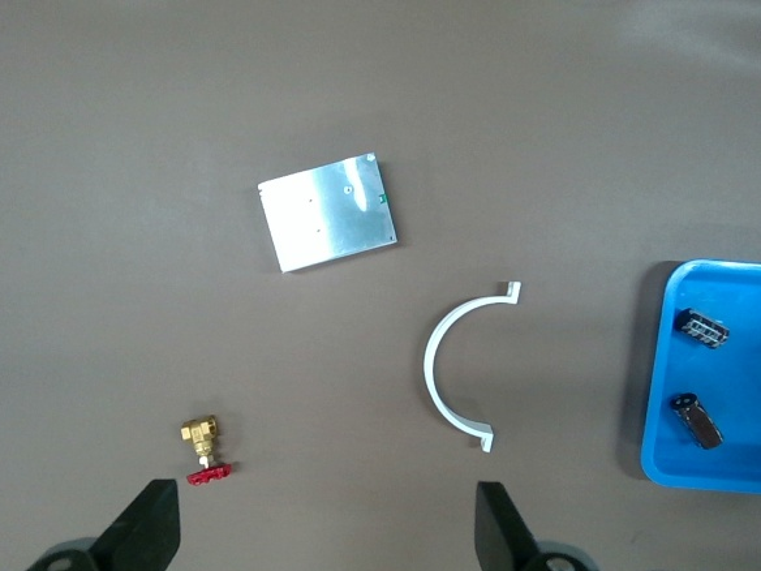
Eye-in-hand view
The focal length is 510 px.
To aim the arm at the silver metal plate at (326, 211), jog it 2.5 cm to the left and 14.3 cm up.
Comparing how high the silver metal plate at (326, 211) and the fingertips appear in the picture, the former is higher.
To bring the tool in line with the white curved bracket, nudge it right.
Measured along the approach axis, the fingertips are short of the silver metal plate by 39.6 cm.
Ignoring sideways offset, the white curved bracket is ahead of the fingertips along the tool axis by 41.1 cm.
